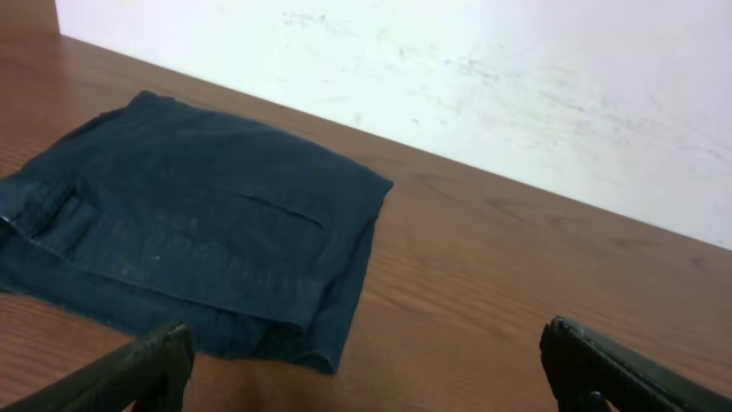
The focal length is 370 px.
Operator: Give the along-axis distance from the fingertip plane to the black garment near (189, 218).
Robot: 16.8 cm
Operator: In order to align with the black garment near (189, 218), should the arm translate left or right?
Robot: left
